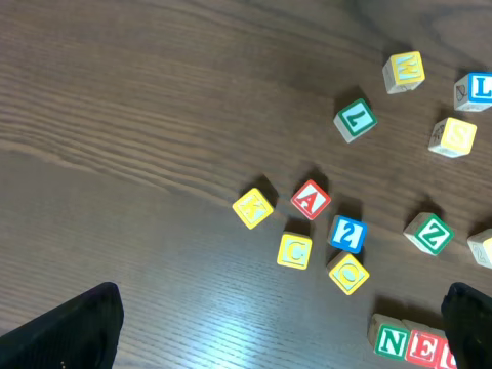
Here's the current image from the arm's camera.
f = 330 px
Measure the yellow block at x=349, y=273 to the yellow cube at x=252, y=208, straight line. 11.2 centimeters
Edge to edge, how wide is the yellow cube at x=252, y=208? 3.0 centimeters
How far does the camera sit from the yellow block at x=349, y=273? 32.2 centimeters
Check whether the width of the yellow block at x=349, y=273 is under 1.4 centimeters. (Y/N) N
